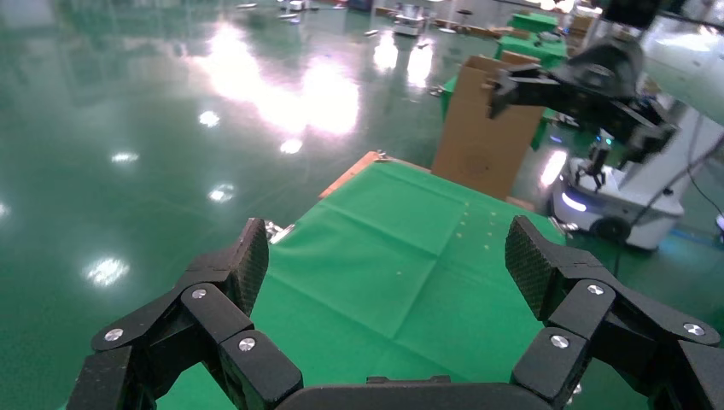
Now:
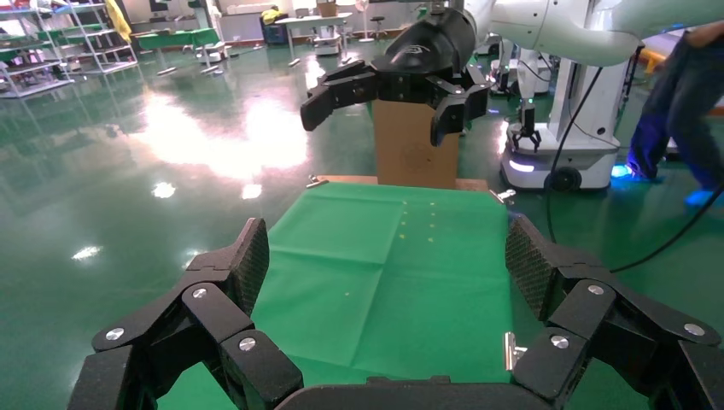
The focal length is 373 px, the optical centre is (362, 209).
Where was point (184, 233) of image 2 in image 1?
[227, 169]
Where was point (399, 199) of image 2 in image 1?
[462, 198]
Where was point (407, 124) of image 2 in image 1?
[477, 127]
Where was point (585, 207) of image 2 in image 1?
[627, 263]
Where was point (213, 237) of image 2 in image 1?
[256, 181]
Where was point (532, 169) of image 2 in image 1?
[584, 209]
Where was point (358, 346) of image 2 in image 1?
[402, 325]
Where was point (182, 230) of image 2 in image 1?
[226, 163]
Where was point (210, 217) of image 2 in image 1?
[255, 159]
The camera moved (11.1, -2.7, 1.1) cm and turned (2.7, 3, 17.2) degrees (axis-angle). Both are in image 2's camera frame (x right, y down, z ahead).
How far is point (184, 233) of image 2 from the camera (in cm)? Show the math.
Match in image 1: (227, 169)
Lens distortion: small
Without the rotation = (227, 169) rotated by (-2.7, -3, -17.2) degrees = (202, 231)
Shift in x = 202 - 184 = 18 px
Pixels from centre = 202 - 362 = -160 px
Depth = (focal length * move right - pixels from centre * move ahead) / shift = (373 * 11.1 - (-160) * 1.1) / 18 = (4140.3 - (-176)) / 18 = 4316.3 / 18 = 239.8 cm
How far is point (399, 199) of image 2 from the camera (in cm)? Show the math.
Match in image 1: (462, 198)
Lens distortion: small
Without the rotation = (462, 198) rotated by (-2.7, -3, -17.2) degrees = (436, 190)
Shift in x = 436 - 399 = 37 px
Pixels from centre = 436 - 362 = 74 px
Depth = (focal length * move right - pixels from centre * move ahead) / shift = (373 * 11.1 - 74 * 1.1) / 37 = (4140.3 - 81.4) / 37 = 4058.9 / 37 = 109.7 cm
